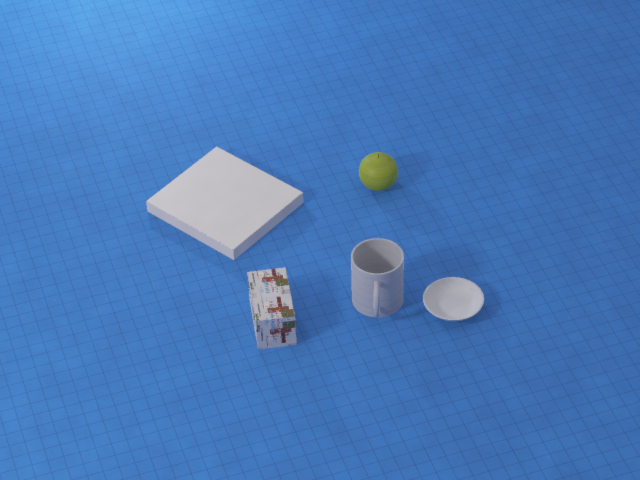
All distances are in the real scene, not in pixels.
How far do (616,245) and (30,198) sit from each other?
107.9 cm

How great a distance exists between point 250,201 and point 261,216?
46 millimetres

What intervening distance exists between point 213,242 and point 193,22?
2.233ft

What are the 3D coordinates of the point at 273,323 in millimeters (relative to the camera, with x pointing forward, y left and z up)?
(3333, 78, -141)

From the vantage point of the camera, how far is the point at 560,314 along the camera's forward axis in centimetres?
341.2

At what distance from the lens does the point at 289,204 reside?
11.821ft

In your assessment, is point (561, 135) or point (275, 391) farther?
point (561, 135)

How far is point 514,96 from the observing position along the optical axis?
384.8cm

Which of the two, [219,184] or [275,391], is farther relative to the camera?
[219,184]

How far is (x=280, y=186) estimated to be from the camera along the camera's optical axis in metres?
3.635

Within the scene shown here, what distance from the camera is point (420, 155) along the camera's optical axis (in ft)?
12.232

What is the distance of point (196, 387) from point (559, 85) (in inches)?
40.67

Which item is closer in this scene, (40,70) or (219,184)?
(219,184)

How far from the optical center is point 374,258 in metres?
3.443

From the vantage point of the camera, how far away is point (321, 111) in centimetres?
383.1

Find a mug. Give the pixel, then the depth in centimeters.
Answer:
(377,277), 335.4 centimeters

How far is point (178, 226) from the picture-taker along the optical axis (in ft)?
11.788

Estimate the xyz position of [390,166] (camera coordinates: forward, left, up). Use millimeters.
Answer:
(3620, -129, 134)
